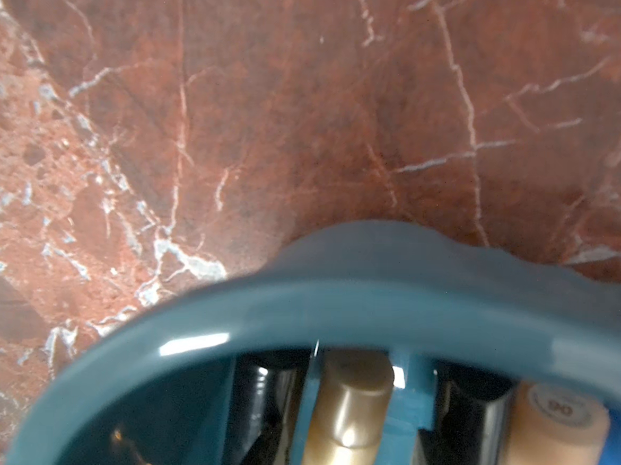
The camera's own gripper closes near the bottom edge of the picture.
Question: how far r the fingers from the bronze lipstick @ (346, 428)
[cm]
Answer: I estimate 0.6 cm.

